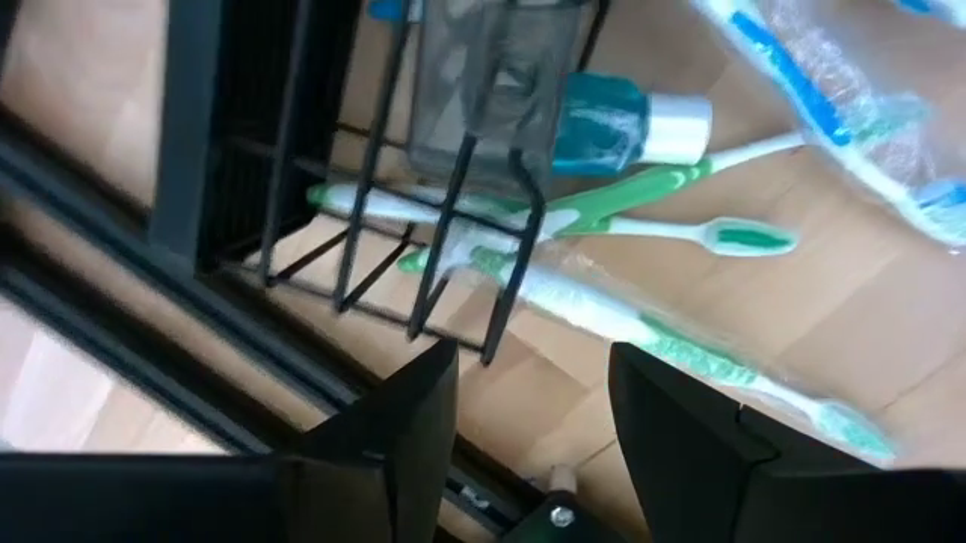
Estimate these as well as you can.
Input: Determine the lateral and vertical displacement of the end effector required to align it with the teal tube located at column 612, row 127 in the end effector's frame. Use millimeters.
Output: 30 millimeters to the right, 47 millimeters up.
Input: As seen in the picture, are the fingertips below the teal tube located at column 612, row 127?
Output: Yes.
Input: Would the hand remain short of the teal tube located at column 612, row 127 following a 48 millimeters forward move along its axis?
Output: Yes.
